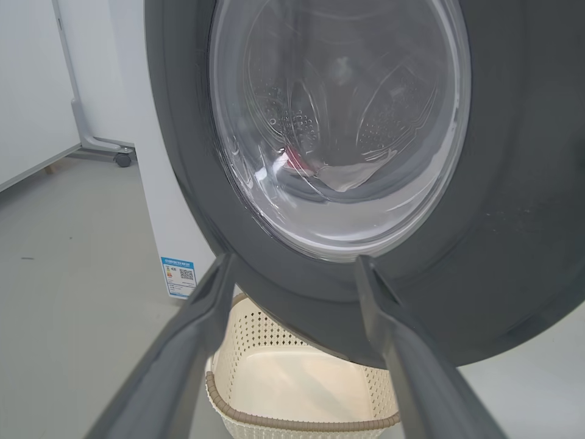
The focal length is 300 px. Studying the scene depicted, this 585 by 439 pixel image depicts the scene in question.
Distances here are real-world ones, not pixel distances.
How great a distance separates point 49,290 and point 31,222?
317 millimetres

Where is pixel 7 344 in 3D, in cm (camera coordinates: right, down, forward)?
(-51.6, 22.6, 52.0)

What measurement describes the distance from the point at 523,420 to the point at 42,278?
1.011 metres

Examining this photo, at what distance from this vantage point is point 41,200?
925mm

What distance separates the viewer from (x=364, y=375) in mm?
518

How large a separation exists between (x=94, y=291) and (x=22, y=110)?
671 mm

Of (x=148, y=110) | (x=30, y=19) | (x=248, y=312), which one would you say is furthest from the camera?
(x=30, y=19)

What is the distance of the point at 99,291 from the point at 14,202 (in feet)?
1.755

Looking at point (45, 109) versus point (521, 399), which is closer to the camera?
point (521, 399)

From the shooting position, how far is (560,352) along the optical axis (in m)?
0.611

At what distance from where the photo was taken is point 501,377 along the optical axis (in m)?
0.550

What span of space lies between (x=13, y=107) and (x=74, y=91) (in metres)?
0.259

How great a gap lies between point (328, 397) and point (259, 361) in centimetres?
13.6

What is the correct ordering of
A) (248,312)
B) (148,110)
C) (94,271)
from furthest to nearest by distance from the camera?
(94,271)
(248,312)
(148,110)

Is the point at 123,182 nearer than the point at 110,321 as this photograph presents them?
No

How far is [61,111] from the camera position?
105.9cm

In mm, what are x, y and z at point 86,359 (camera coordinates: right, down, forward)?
(-365, 248, 515)

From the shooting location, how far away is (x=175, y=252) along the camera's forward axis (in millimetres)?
555

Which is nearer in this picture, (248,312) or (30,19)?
(248,312)

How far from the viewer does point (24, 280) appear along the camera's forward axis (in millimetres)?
650

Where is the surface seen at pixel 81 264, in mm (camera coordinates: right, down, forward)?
(-502, 109, 710)

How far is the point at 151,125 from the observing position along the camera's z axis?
0.432 meters

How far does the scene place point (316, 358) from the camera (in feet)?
1.795
